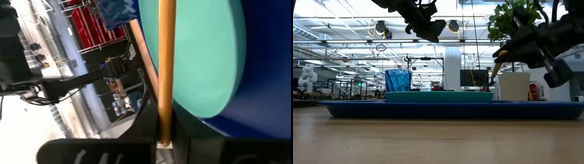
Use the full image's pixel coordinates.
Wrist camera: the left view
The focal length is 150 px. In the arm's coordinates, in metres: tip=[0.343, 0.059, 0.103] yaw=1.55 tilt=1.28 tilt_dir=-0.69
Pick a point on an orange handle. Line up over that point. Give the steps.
Orange handle: pixel (167, 68)
Where the gripper would land: (273, 52)
Gap right in the picture ≈ -0.012 m
Gap up in the picture ≈ 0.040 m, after correcting for the viewing angle (in raw pixels, the point is below the landing spot)
Picture right, in the arm's axes = (cos(yaw), sin(yaw)) = (cos(1.55), sin(1.55)) = (0.021, 1.000)
Picture up, in the arm's axes = (-sin(yaw), cos(yaw)) = (-1.000, 0.021)
Move = gap right × picture right + gap up × picture up = -0.012 × (0.021, 1.000) + 0.040 × (-1.000, 0.021) = (-0.040, -0.011) m
Target = tip + move = (0.343, 0.059) + (-0.040, -0.011) = (0.303, 0.048) m
Distance to move = √((-0.040)² + (-0.011)²) = 0.041 m
Lined up to begin with (within 0.02 m)? 0.041 ≥ 0.02, so no
